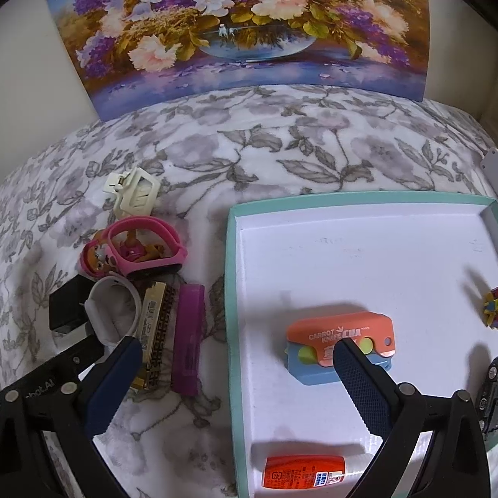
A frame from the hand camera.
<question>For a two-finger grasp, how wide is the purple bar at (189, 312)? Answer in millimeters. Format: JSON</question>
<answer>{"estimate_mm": 20}</answer>
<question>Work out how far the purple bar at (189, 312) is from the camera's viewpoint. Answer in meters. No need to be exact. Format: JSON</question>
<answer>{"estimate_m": 0.17}</answer>
